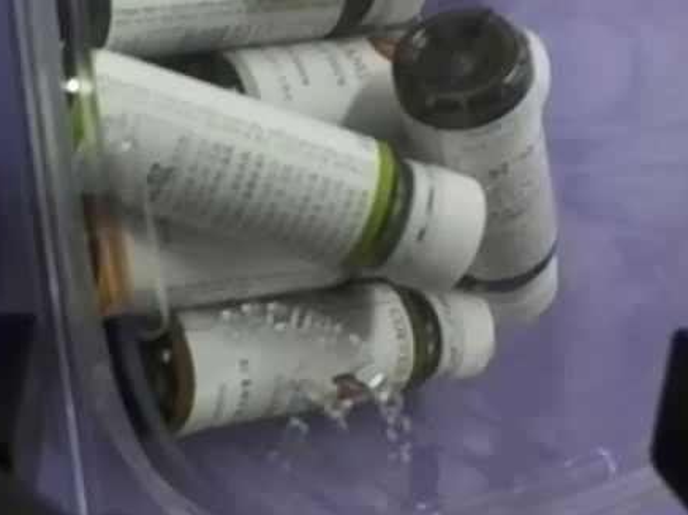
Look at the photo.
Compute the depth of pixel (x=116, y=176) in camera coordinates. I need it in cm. About 18.5 cm from the camera.
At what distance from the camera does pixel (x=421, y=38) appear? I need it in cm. The depth is 21.0 cm.
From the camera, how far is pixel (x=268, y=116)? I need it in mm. The depth is 192 mm.
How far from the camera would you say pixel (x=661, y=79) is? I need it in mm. It's 310 mm away.
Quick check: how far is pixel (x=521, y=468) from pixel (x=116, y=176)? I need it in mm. It's about 148 mm.
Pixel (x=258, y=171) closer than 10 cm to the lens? nope
